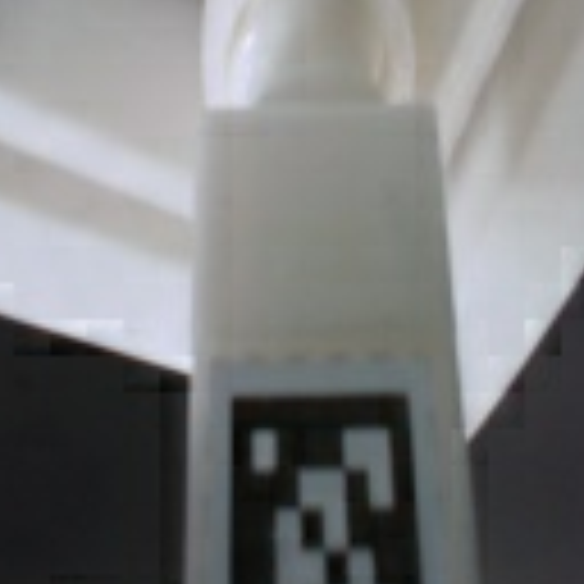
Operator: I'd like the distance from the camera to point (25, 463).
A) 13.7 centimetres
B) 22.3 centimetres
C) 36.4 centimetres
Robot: B
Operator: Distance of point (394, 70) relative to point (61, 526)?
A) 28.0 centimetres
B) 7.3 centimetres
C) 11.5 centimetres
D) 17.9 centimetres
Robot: D
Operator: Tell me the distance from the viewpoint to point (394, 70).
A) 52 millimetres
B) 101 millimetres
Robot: B
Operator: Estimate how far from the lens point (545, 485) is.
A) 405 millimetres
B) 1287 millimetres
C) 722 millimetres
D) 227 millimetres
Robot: D
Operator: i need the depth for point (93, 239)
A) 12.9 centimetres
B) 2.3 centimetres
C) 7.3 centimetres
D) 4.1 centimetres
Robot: A
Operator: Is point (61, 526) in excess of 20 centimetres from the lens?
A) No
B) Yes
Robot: B
